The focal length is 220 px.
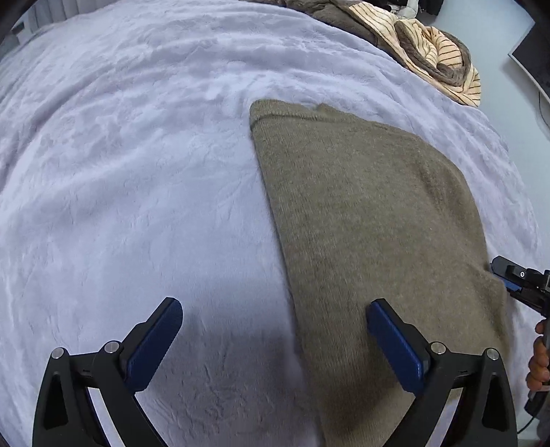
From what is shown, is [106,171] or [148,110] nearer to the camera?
[106,171]

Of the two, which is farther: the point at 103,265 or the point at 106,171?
the point at 106,171

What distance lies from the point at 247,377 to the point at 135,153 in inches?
7.70

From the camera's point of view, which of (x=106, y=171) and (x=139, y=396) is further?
(x=106, y=171)

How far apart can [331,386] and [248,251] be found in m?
0.105

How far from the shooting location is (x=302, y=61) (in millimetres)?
237

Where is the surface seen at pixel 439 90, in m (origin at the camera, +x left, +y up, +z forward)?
(-0.336, 0.277, 0.304)

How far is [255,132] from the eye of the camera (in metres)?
0.185

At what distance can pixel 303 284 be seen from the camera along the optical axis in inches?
5.25

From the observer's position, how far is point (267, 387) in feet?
0.386

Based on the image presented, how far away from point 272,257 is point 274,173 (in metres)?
0.062

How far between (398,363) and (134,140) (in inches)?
9.68

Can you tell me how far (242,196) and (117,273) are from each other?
0.366 feet

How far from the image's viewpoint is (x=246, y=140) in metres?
0.186

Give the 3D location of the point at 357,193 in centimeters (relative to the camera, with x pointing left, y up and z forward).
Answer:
(-6.0, 2.2, 15.5)

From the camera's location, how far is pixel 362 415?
0.094 m

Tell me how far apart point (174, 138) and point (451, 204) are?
27.2 centimetres

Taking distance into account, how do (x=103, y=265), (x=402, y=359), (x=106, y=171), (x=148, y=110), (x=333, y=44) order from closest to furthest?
(x=402, y=359) → (x=103, y=265) → (x=106, y=171) → (x=148, y=110) → (x=333, y=44)

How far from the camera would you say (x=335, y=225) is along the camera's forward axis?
14.5 centimetres

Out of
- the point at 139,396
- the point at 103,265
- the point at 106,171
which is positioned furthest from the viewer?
the point at 106,171

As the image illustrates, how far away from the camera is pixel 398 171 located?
0.581 ft

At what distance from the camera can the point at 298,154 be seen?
16.9cm

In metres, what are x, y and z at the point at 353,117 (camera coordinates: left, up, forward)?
(-0.080, 0.108, 0.199)
